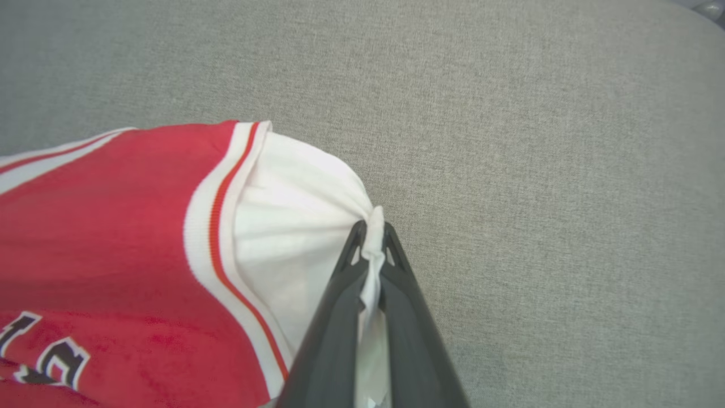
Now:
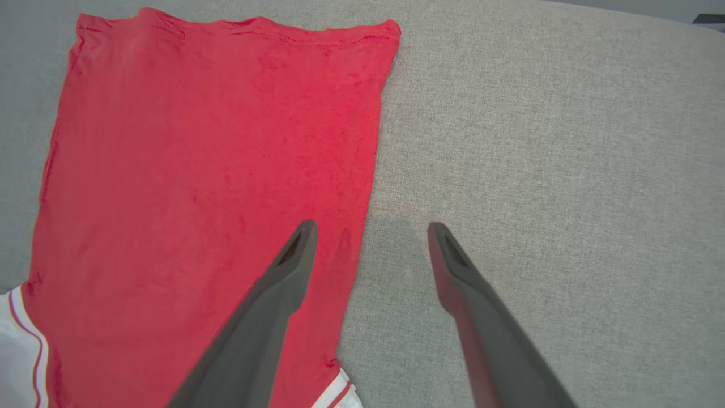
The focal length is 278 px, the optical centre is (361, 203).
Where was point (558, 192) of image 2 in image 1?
[547, 133]
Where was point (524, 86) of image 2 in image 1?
[502, 27]
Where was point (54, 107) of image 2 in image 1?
out of view
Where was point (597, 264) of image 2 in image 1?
[596, 211]
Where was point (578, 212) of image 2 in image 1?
[569, 154]
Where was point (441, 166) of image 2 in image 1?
[418, 105]
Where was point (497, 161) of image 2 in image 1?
[479, 100]
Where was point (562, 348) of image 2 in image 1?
[567, 311]
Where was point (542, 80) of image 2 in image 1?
[519, 22]
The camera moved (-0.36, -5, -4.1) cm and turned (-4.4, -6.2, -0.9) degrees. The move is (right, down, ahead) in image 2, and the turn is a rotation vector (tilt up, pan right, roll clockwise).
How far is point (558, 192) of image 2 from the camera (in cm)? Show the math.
Same point in image 1: (547, 133)
Lens distortion: small
Without the rotation = (547, 133) rotated by (4.4, 6.2, 0.9) degrees = (601, 106)
Disparity in y = 106 - 192 = -86 px
Pixels from centre = 106 - 203 = -97 px
Depth = (focal length × move down - pixels from centre × move ahead) / disparity = (278 × (-5) - (-97) × (-4.1)) / (-86) = (-1390 - 397.7) / (-86) = -1787.7 / (-86) = 20.8 cm
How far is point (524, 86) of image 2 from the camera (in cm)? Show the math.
Same point in image 1: (502, 27)
Lens distortion: small
Without the rotation = (502, 27) rotated by (4.4, 6.2, 0.9) degrees = (555, -15)
Disparity in y = -15 - 86 = -101 px
Pixels from centre = -15 - 203 = -218 px
Depth = (focal length × move down - pixels from centre × move ahead) / disparity = (278 × (-5) - (-218) × (-4.1)) / (-101) = (-1390 - 893.8) / (-101) = -2283.8 / (-101) = 22.6 cm
